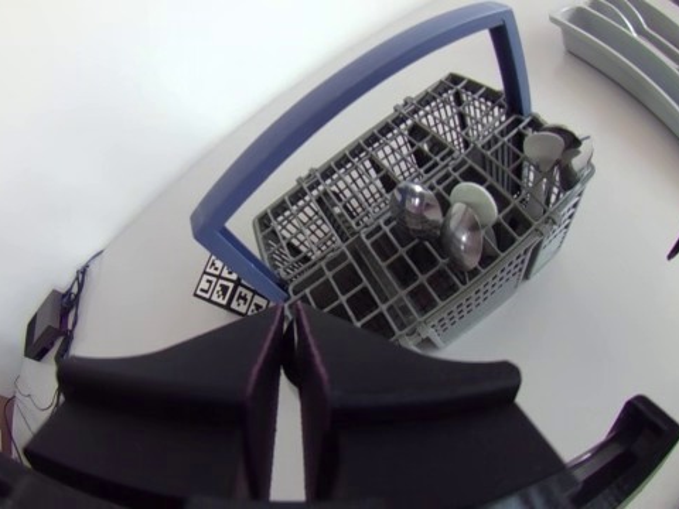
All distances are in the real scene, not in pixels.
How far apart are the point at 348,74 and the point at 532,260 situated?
0.187 meters

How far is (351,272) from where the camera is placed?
19.7 centimetres

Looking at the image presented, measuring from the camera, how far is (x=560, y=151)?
0.155 meters

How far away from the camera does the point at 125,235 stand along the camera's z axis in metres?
0.592

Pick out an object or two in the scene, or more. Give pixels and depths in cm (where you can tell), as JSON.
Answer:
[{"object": "basket", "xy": [473, 300]}, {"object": "small black-and-white marker", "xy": [225, 284], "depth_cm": 31.6}, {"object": "utensils", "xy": [451, 218]}]

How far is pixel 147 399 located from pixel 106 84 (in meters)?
0.588

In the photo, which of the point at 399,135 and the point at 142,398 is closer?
the point at 142,398

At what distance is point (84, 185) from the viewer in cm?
49.0

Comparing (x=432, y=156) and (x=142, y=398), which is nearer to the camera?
(x=142, y=398)

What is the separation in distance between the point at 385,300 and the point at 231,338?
12.7cm

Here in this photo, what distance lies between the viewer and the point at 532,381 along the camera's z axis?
0.716 feet

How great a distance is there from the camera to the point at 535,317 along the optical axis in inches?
9.39

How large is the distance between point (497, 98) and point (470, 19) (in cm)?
10.0

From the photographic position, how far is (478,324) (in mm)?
259

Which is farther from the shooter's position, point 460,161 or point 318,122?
point 460,161

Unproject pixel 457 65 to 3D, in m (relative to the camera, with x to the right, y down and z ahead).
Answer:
(0.186, -0.271, 0.394)

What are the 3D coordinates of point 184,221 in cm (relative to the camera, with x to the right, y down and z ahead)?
(-26.5, -5.5, 50.3)

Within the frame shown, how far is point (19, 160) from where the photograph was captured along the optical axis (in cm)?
36.6
